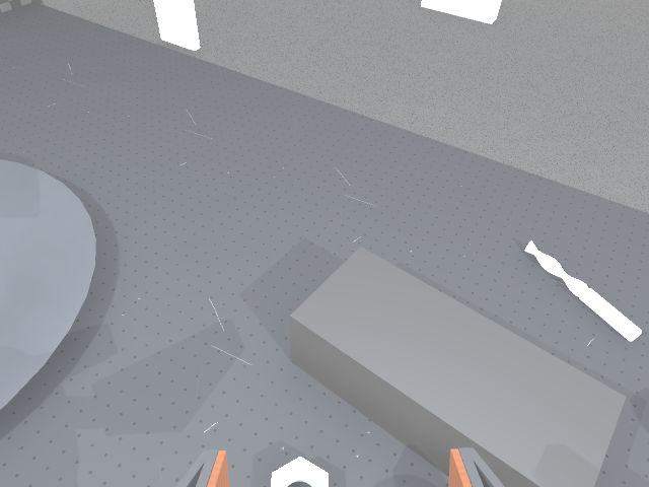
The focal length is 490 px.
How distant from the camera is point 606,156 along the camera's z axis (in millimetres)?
1772

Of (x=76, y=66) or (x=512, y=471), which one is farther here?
(x=76, y=66)

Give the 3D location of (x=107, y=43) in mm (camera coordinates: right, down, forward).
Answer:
(-242, -223, 547)

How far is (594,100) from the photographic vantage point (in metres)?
2.053

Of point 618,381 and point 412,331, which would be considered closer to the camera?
point 412,331

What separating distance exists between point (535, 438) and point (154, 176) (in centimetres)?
31.9

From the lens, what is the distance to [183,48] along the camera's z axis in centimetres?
222.7

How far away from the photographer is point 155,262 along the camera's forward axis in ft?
1.070

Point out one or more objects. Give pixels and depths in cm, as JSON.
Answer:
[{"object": "block", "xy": [451, 377], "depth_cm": 22.7}]

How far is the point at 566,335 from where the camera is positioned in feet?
0.983

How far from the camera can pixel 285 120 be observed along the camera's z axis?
0.453 m

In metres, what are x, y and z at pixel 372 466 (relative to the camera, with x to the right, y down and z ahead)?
(0.024, 0.109, 0.241)

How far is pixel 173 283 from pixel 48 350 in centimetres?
8.1

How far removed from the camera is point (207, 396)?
0.262 metres

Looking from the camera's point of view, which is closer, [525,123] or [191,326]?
[191,326]

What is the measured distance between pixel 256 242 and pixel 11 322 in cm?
15.2

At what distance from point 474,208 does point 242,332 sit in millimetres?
202

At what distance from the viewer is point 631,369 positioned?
0.934 ft
